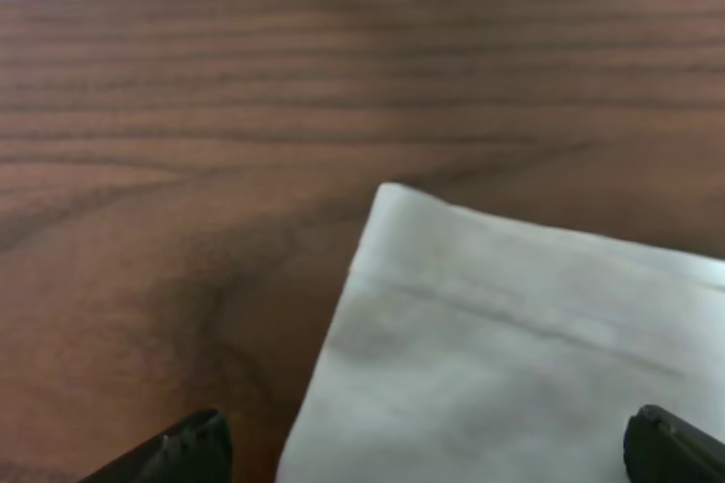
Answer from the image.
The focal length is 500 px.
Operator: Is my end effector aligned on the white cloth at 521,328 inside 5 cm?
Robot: Yep
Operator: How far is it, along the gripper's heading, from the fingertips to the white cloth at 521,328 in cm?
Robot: 2.2
